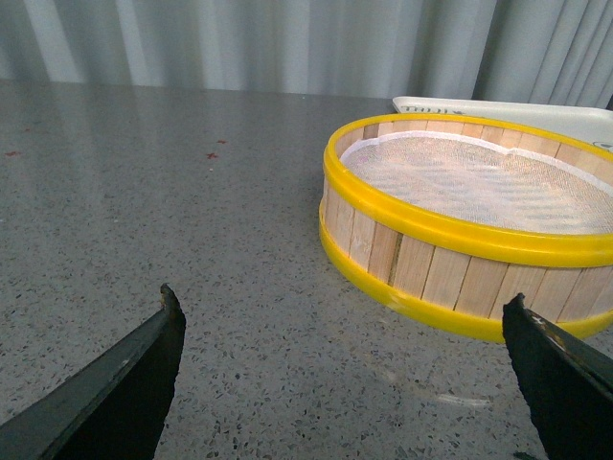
From the camera's viewpoint, the farther of the spot at <83, 94> and the spot at <52, 283> is the spot at <83, 94>.
As the crow flies, the spot at <83, 94> to the spot at <225, 403> is 66.1 centimetres.
From the spot at <602, 280> to the spot at <35, 336> it is 28.8 centimetres.
Between the spot at <225, 403> and the spot at <211, 231>, the one that lies farther from the camera is the spot at <211, 231>.
